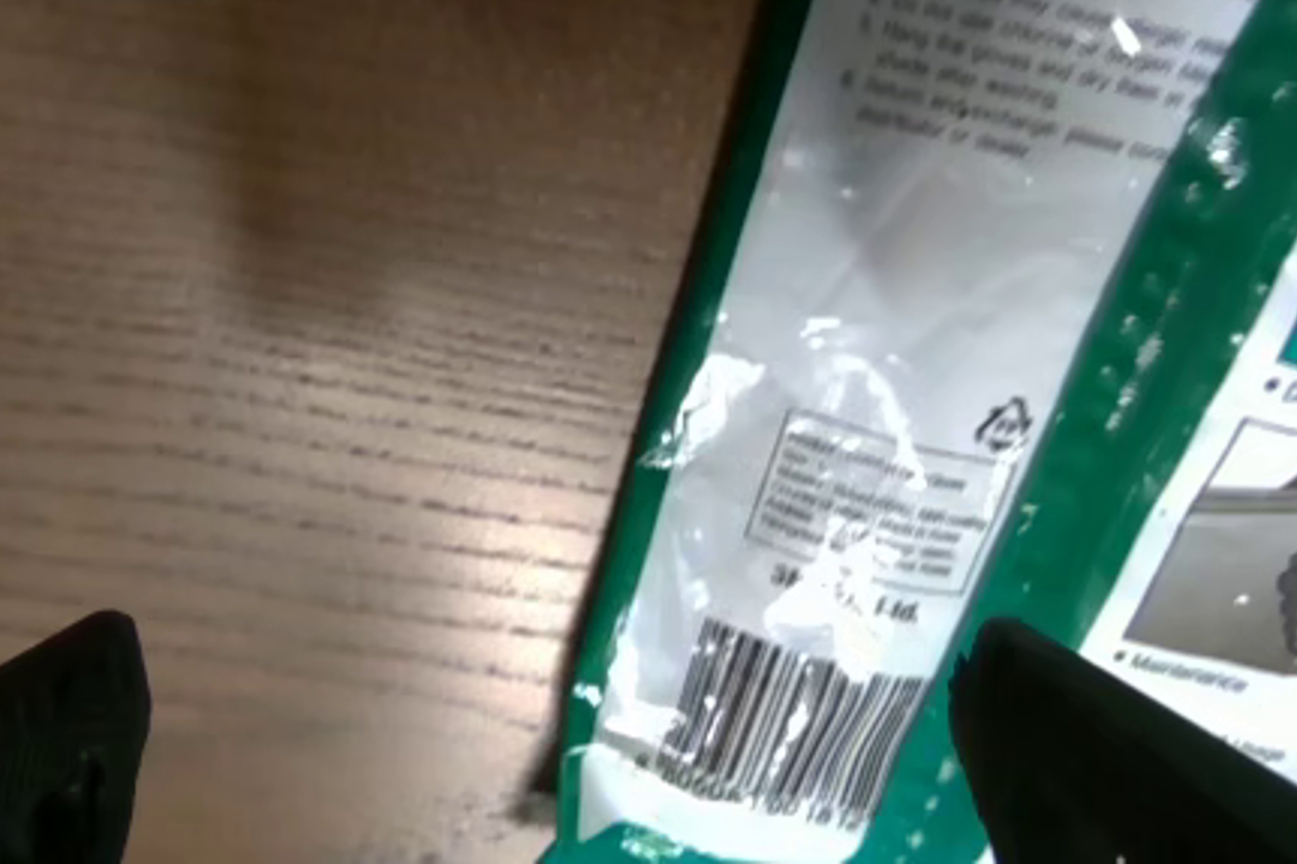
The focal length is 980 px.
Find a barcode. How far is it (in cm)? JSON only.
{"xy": [789, 730], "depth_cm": 15.2}
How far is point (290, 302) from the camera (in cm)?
13.9
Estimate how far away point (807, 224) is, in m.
0.13
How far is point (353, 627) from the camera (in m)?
0.16
